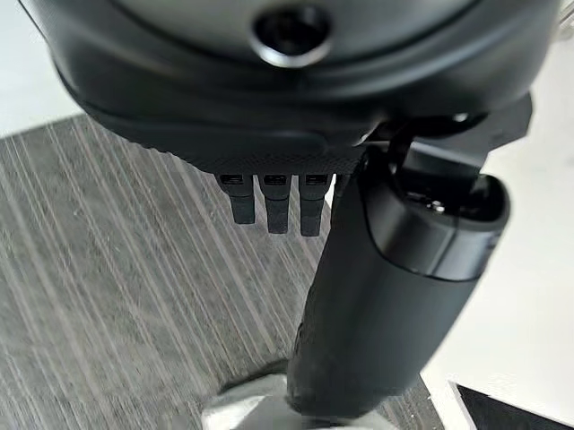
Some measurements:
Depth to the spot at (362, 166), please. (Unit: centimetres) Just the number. 6.2
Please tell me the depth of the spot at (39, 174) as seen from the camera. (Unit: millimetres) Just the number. 501
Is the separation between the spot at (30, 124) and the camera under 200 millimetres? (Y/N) N
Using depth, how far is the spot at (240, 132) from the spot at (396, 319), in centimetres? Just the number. 5.5
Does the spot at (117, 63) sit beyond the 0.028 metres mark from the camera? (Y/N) Y
